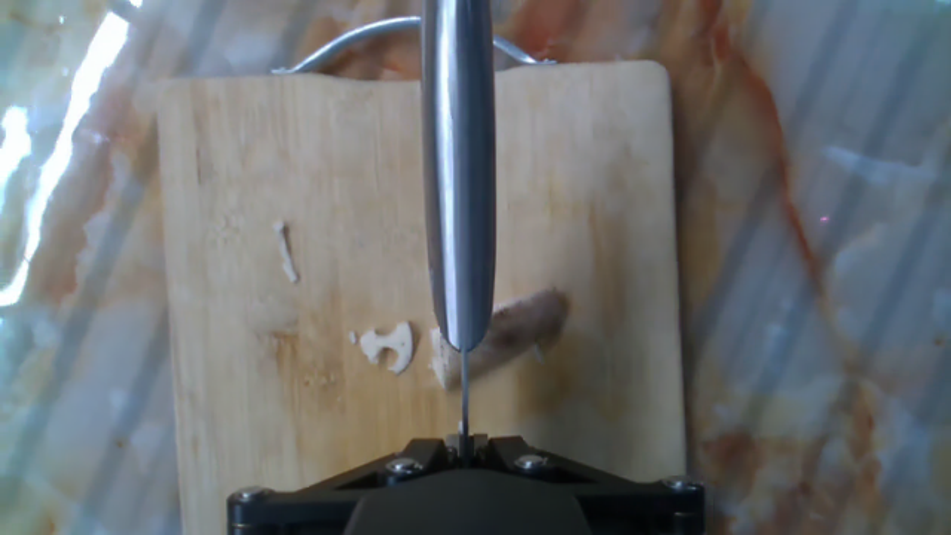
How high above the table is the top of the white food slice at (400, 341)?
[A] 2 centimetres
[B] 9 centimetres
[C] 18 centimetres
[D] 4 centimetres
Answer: [A]
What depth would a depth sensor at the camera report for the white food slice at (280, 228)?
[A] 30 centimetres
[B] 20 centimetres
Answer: [A]
